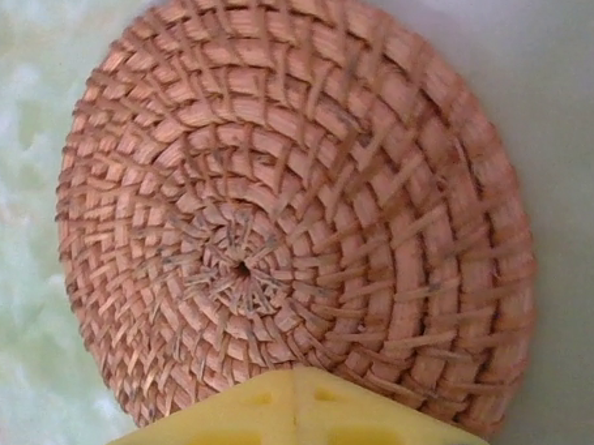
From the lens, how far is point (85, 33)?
0.115 meters

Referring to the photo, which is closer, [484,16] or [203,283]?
[484,16]

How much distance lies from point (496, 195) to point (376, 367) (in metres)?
0.035

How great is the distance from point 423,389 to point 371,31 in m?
0.058

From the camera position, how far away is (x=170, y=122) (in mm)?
99

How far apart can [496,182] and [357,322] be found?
0.033 metres

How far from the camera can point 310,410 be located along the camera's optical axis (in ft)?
0.247

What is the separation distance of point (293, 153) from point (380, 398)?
0.042 metres

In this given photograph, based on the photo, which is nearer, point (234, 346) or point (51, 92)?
point (234, 346)

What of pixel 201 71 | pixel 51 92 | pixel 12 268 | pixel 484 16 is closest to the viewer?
pixel 484 16

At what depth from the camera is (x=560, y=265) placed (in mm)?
76

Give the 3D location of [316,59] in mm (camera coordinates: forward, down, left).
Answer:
(84, -27, -3)

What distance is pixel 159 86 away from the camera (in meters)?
0.098

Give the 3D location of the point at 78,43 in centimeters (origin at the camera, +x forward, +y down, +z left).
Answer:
(11.6, -4.2, 5.2)

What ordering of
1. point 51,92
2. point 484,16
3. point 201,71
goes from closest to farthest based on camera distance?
point 484,16
point 201,71
point 51,92

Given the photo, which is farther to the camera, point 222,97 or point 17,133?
point 17,133

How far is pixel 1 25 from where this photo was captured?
0.426 feet

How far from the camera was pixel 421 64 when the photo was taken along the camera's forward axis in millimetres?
76

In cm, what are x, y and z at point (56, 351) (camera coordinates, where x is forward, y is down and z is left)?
(14.5, 3.7, 6.9)

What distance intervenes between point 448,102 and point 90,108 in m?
0.078

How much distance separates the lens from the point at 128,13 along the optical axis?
0.107 m

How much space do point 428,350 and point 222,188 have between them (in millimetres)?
47

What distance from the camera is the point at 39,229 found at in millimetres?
138
